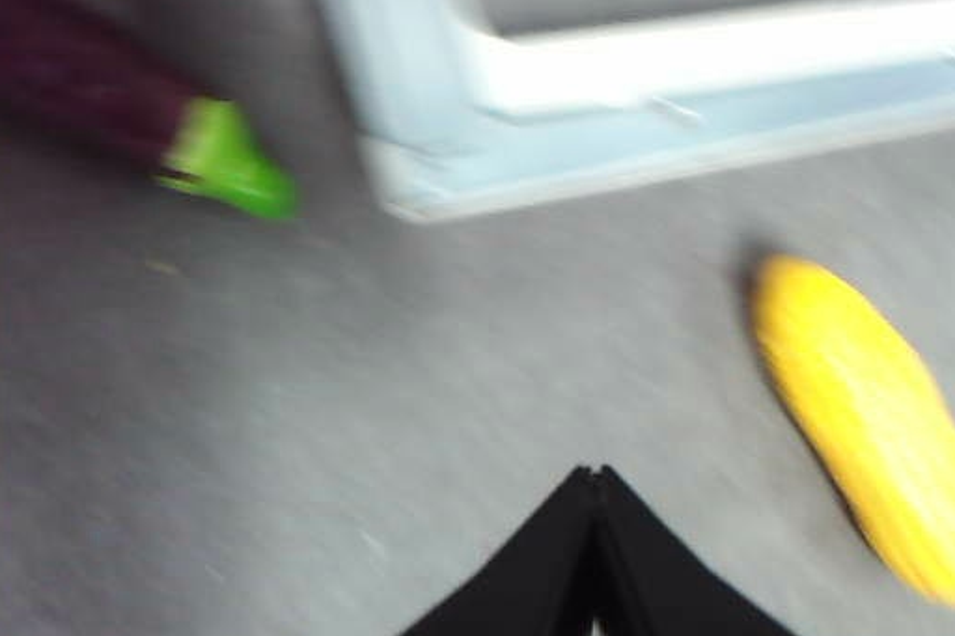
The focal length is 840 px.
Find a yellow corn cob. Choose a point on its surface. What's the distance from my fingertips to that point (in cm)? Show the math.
Where the fingertips would meet: at (599, 527), depth ≈ 12.3 cm
Yellow corn cob: at (858, 388), depth ≈ 27.6 cm
Forward = object depth − fingertip depth = 27.6 − 12.3 = 15.3 cm
Right of the fingertips ≈ 8.6 cm
Down from the fingertips ≈ -0.9 cm
Distance = √(forward² + right² + down²) = √(15.3² + 8.6² + (-0.9)²) = 17.6 cm
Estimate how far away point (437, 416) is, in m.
0.257
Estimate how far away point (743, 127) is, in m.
0.246
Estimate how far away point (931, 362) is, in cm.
33.9
